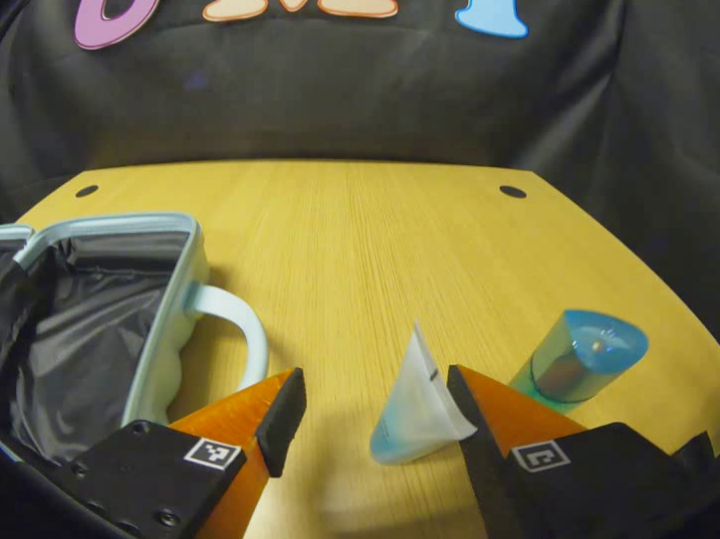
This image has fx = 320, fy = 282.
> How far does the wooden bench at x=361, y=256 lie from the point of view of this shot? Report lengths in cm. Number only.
36.0
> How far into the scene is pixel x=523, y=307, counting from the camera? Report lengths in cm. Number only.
29.9
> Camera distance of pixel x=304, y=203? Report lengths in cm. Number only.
45.6
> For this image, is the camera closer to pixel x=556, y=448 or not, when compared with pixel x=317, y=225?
yes
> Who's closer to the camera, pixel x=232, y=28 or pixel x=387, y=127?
pixel x=232, y=28
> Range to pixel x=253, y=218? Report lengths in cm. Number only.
41.7
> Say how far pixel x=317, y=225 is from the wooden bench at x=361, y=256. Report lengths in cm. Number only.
9.0
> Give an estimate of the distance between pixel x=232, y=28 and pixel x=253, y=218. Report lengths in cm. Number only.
40.9
